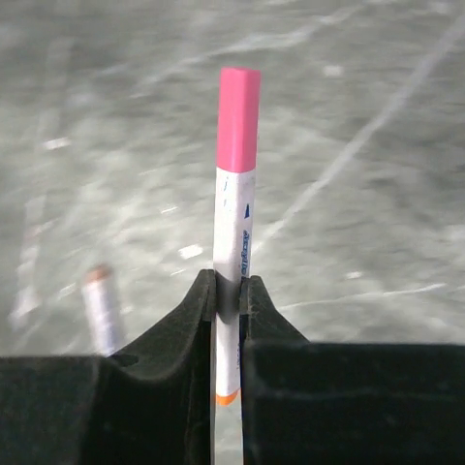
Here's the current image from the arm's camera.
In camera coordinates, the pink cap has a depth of 4.8 inches.
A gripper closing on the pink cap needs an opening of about 0.5 inches.
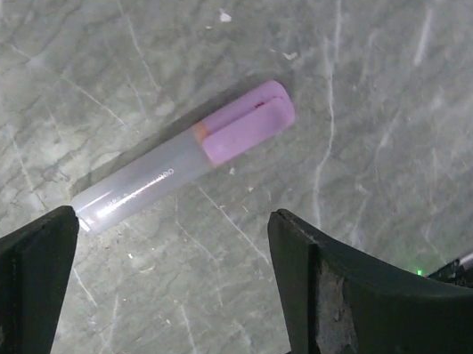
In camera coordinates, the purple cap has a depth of 6.8 inches.
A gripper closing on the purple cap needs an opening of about 0.8 inches.
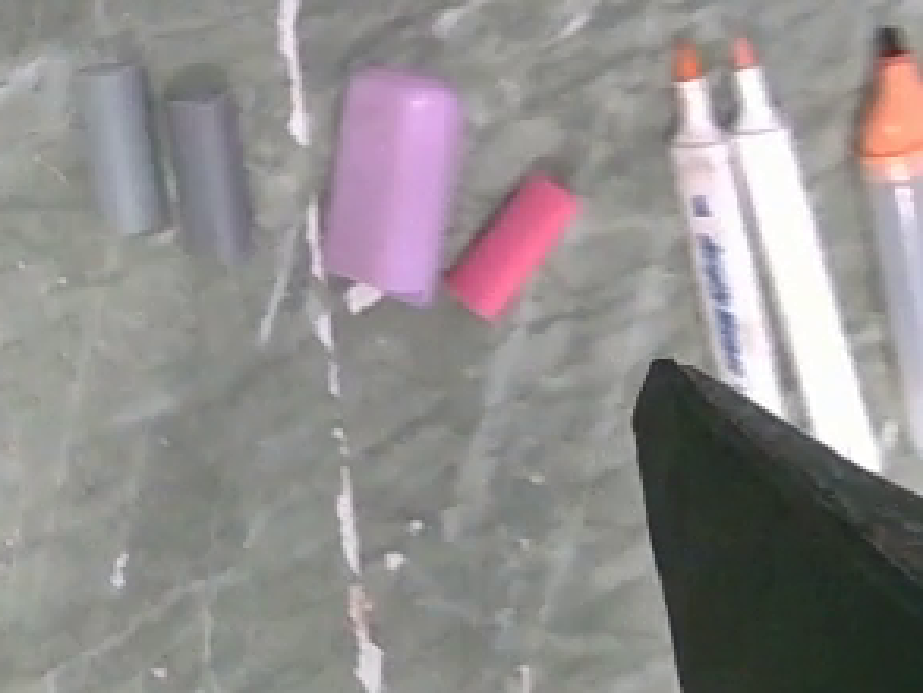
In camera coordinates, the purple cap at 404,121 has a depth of 9.8 inches.
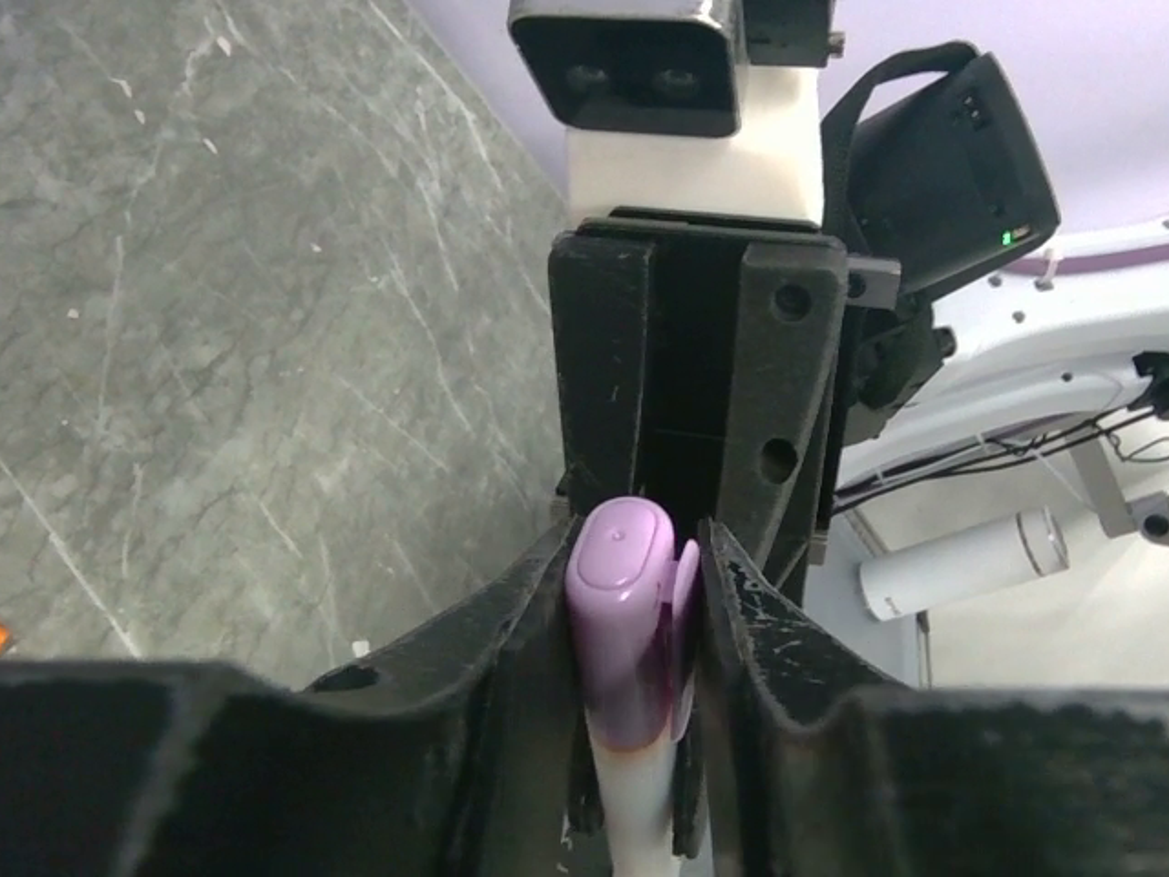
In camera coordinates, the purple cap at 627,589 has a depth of 4.3 inches.
